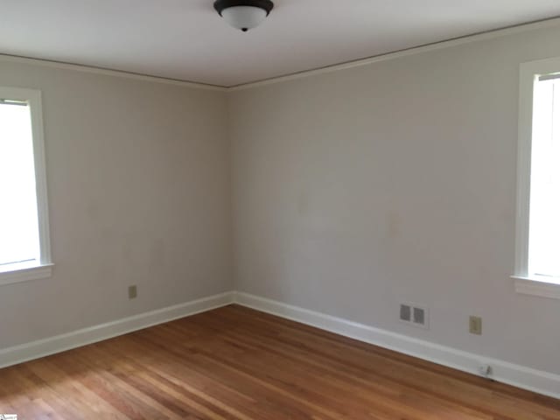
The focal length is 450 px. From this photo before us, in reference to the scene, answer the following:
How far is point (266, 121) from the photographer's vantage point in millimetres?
4426

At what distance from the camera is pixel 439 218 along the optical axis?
3.26 metres

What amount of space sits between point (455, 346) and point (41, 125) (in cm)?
351

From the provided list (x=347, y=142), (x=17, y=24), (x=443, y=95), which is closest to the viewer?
(x=17, y=24)

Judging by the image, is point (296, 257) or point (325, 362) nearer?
point (325, 362)

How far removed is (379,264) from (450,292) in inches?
23.5

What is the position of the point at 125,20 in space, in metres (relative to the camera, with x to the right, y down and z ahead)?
(-0.87, -1.06, 2.53)

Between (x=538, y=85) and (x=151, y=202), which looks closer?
(x=538, y=85)

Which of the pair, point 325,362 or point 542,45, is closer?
point 542,45

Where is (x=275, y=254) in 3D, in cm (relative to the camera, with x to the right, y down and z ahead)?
(-5, 44, 448)

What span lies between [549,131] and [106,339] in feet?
12.2

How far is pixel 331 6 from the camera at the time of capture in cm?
238

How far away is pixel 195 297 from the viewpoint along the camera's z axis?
4.59 metres

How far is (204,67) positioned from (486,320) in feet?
9.52

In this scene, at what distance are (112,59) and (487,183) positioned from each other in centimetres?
288

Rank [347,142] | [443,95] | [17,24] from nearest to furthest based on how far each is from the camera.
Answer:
[17,24], [443,95], [347,142]

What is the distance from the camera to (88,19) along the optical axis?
2506mm

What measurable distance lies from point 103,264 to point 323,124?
226 cm

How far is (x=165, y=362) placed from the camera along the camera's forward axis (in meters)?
3.41

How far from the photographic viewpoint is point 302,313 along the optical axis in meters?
4.24

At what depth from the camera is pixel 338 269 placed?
12.9 ft

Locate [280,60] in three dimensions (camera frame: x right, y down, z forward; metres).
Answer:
(0.00, -1.19, 3.58)

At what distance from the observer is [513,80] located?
286cm
